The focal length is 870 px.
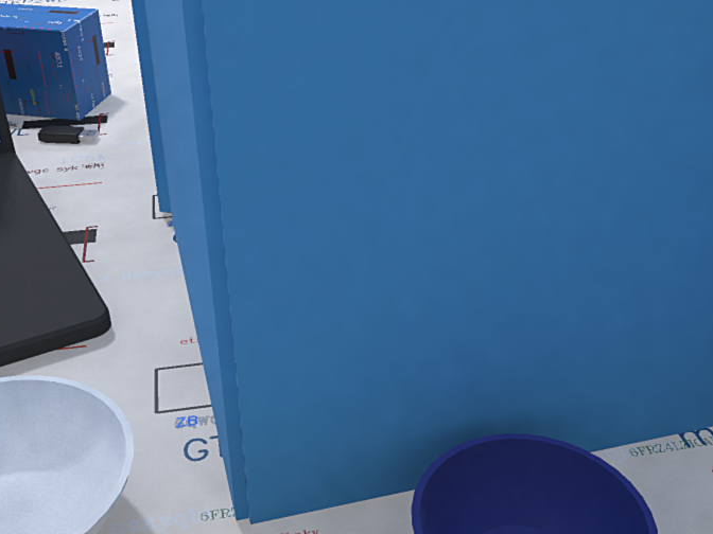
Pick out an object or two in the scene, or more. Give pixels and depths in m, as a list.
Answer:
- USB stick [67,135]: 0.658 m

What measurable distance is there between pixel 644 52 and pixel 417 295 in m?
0.112

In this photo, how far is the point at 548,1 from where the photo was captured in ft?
0.878

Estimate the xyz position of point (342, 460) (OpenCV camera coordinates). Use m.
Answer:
(-0.006, 0.078, 0.348)

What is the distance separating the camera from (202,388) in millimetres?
424

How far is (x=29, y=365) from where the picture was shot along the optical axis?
0.438 m

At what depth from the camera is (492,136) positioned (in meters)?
0.287

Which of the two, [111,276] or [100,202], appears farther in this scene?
[100,202]

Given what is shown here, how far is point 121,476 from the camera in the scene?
0.332 m

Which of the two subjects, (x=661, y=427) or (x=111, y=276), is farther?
(x=111, y=276)

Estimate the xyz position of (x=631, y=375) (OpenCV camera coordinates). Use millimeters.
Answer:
(116, 46, 369)

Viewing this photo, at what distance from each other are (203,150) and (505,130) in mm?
99

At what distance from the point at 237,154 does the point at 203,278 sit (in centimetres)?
7.9

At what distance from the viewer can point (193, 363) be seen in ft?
1.443

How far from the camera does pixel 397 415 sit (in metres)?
0.343

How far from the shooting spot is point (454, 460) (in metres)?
0.342

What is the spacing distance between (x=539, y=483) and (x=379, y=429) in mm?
69

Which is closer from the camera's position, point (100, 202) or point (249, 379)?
point (249, 379)
